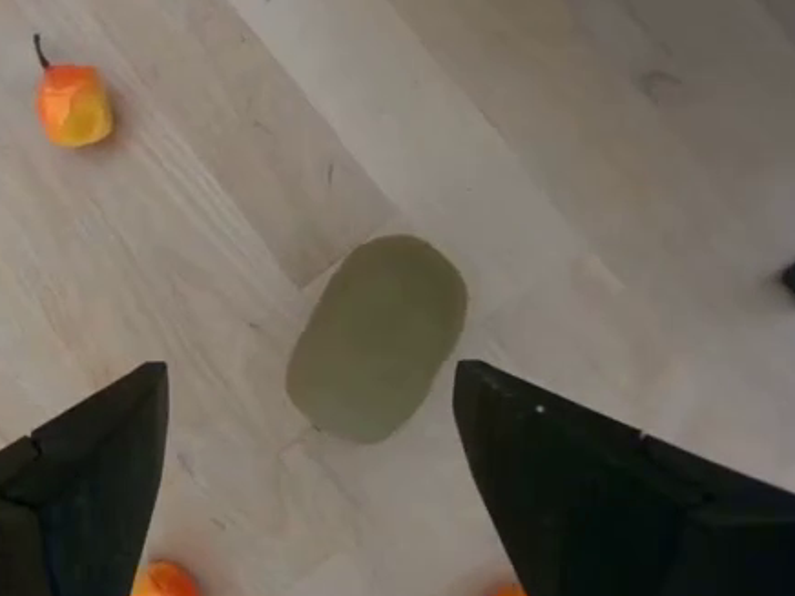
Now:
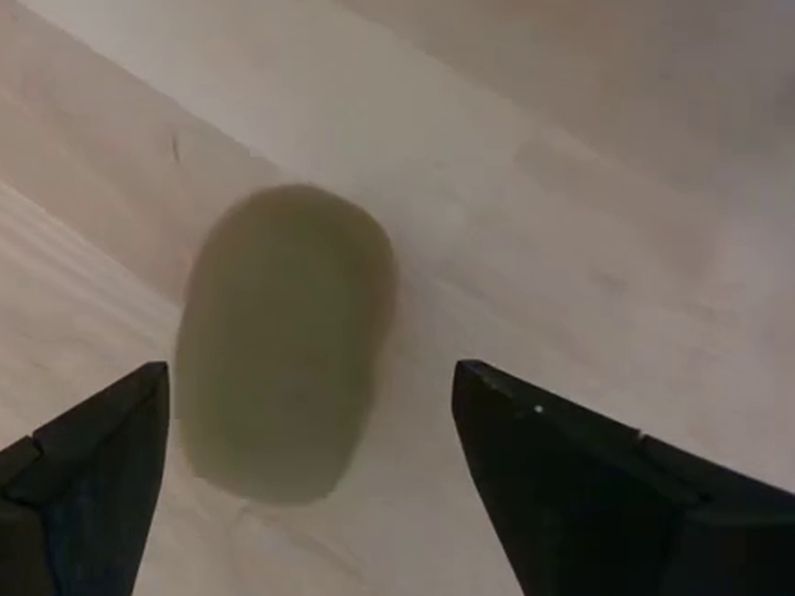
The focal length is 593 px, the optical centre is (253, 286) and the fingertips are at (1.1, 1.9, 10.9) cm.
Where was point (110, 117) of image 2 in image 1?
[290, 136]
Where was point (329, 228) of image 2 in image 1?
[432, 277]
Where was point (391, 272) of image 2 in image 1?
[457, 315]
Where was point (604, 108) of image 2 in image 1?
[632, 253]
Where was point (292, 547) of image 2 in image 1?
[322, 476]
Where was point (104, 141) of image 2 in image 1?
[281, 151]
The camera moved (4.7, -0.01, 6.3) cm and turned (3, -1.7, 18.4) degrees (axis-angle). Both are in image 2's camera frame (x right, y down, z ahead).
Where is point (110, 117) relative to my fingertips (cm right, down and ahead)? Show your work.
Match in image 1: (290, 136)
Lens distortion: small
Corrected for the turn = (290, 136) rotated by (-3, 1.7, -18.4) degrees = (263, 161)
Disparity in x = 263 - 110 = 153 px
Pixels from centre = 263 - 253 = 10 px
Depth = (focal length * move right - pixels from centre * move ahead) / disparity = (593 * 4.7 - 10 * 6.3) / 153 = (2787.1 - 63) / 153 = 2724.1 / 153 = 17.8 cm
Right of the camera = (x - centre x) * depth / focal length = (110 - 253) * 17.8 / 593 = -4.3 cm
Down from the camera = (y - centre y) * depth / focal length = (117 - 286) * 17.8 / 593 = -5.1 cm
Offset = (right, down, depth) - fingertips = (-4.3, -5.1, 17.8) - (1.1, 1.9, 10.9) = (-5.4, -7.0, 6.9) cm
Would the fingertips close on that exact spot? no
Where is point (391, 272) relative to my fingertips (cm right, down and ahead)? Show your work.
Match in image 1: (457, 315)
Lens distortion: small
Corrected for the turn = (457, 315) rotated by (-3, 1.7, -18.4) degrees = (480, 277)
Disparity in x = 480 - 391 = 89 px
Pixels from centre = 480 - 253 = 227 px
Depth = (focal length * move right - pixels from centre * move ahead) / disparity = (593 * 4.7 - 227 * 6.3) / 89 = (2787.1 - 1430.1) / 89 = 1357 / 89 = 15.2 cm
Right of the camera = (x - centre x) * depth / focal length = (391 - 253) * 15.2 / 593 = 3.5 cm
Down from the camera = (y - centre y) * depth / focal length = (272 - 286) * 15.2 / 593 = -0.4 cm
Offset = (right, down, depth) - fingertips = (3.5, -0.4, 15.2) - (1.1, 1.9, 10.9) = (2.4, -2.3, 4.3) cm
Would the fingertips close on that exact spot? no
